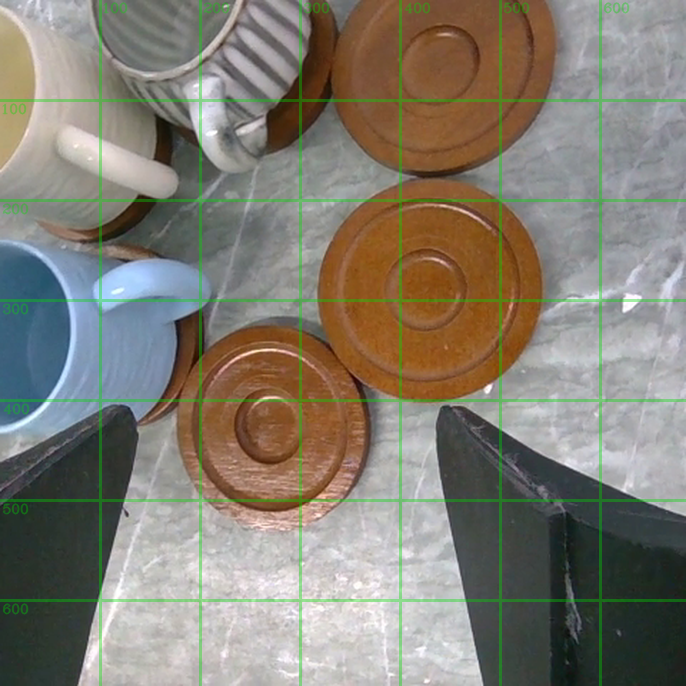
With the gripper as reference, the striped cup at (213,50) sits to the left.
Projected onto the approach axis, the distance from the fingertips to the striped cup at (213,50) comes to 183 mm.
